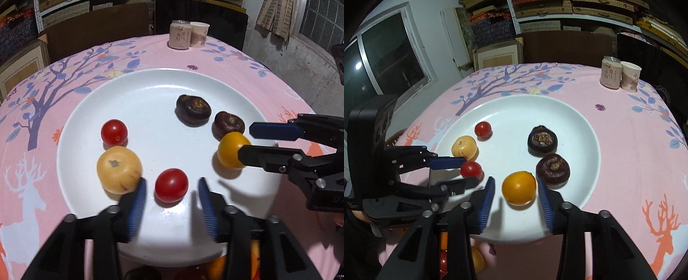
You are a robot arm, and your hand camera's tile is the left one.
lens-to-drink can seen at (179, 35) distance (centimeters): 35
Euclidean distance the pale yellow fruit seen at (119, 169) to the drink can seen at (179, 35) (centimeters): 41
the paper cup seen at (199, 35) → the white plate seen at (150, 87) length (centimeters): 31
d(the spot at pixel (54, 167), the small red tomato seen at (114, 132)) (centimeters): 10
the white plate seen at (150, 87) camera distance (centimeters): 22
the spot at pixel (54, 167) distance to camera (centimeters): 14
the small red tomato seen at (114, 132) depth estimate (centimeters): 14
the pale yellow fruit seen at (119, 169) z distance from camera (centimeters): 11
